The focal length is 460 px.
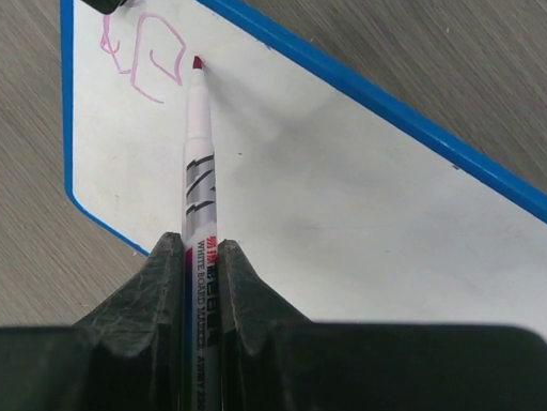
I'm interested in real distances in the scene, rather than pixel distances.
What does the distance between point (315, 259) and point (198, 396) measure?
0.429 ft

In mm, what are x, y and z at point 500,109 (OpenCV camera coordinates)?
(149, -64, 326)

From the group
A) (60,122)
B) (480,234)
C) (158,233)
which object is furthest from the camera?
(60,122)

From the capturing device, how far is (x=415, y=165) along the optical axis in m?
0.158

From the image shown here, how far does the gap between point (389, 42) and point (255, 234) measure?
175 mm

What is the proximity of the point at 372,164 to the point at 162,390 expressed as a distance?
0.360 feet

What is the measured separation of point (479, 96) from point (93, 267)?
0.967ft

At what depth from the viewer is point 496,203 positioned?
15.8 centimetres

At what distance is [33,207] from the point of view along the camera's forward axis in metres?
0.325

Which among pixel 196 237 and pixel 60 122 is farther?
pixel 60 122

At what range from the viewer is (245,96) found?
0.162m

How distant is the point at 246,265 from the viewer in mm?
118

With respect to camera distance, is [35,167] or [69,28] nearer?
[69,28]

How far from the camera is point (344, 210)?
7.41 inches

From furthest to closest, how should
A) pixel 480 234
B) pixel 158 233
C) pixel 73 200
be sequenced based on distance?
pixel 73 200 > pixel 158 233 > pixel 480 234

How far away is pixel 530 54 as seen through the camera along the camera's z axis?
1.056 ft

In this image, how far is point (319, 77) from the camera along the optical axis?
14.5 centimetres

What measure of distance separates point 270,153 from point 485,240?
0.267 feet

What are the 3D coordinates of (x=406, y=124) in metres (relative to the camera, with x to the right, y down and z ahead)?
(0.040, -0.025, 0.146)

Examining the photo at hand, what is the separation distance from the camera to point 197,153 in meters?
0.139

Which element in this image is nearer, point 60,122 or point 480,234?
point 480,234

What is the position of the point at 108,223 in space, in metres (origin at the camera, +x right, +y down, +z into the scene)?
(-0.111, 0.012, 0.299)

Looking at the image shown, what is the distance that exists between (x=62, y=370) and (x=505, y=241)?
16.4 cm
